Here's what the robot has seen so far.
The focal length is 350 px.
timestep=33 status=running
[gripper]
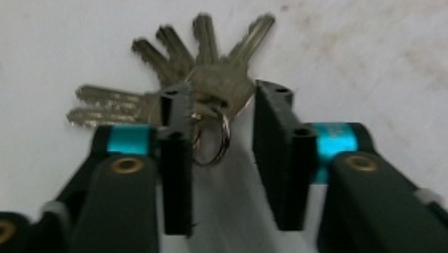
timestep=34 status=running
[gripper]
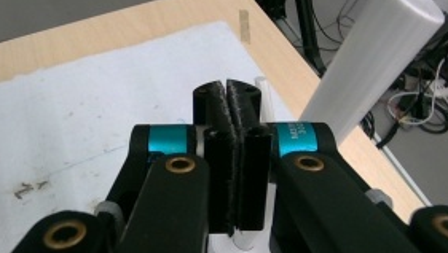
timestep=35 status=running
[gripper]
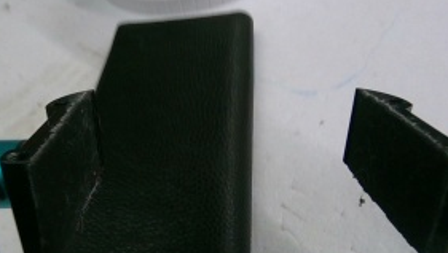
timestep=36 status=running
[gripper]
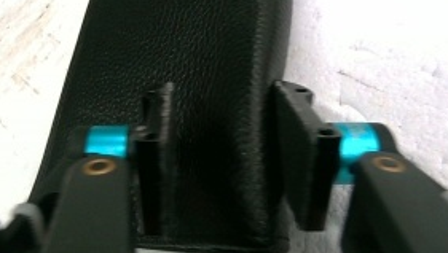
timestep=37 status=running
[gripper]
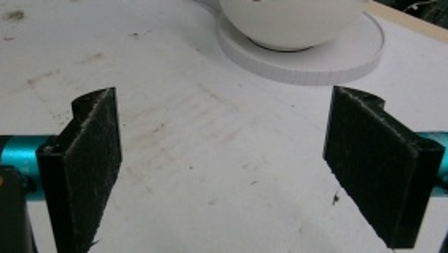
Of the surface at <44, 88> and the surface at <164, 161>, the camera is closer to the surface at <164, 161>.
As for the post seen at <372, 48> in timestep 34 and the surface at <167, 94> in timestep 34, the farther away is the surface at <167, 94> in timestep 34.
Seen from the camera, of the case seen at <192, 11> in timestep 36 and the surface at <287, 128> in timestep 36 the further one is the case seen at <192, 11> in timestep 36.
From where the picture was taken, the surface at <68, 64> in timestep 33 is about 0.14 m away.
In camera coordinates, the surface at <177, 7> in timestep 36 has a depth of 0.12 m.
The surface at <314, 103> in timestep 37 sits 0.30 m from the camera.
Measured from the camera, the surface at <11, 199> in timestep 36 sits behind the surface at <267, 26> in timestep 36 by 0.03 m.
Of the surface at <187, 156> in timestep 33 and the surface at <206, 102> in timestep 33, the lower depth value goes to the surface at <187, 156> in timestep 33.
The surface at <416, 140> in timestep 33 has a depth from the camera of 0.11 m.
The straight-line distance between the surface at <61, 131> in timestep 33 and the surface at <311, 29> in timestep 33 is 0.10 m.
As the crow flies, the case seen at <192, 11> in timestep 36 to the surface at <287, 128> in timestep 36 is 0.06 m.
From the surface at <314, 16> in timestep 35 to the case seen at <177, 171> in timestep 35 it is 0.15 m.
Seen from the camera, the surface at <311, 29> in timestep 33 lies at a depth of 0.13 m.
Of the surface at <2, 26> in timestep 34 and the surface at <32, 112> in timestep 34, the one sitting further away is the surface at <2, 26> in timestep 34.
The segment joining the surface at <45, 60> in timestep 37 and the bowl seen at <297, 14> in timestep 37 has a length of 0.24 m.
